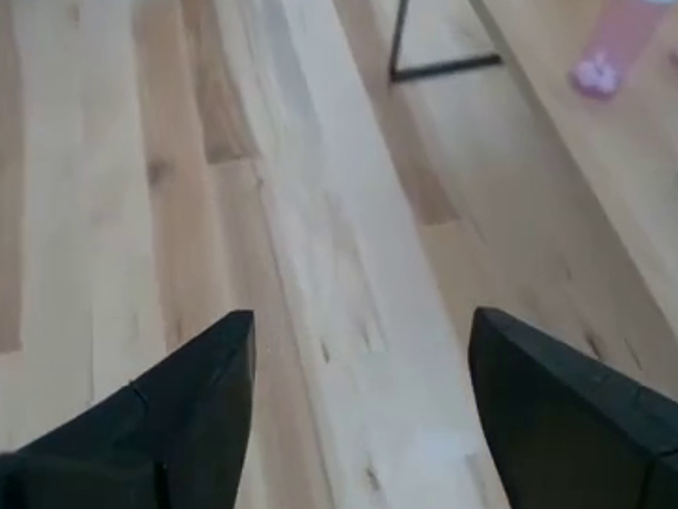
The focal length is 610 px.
Give me the depth of the point at [49, 383]. Roughly 34.9 centimetres.
which of the point at [539, 364] and the point at [565, 123] does the camera see from farther away The point at [565, 123] is the farther one.
Along the viewing direction, how far away is the point at [194, 215]? The point at [194, 215] sits about 41.1 centimetres away.
Is the gap between the camera and the point at [574, 125] smaller than 10 centimetres? no
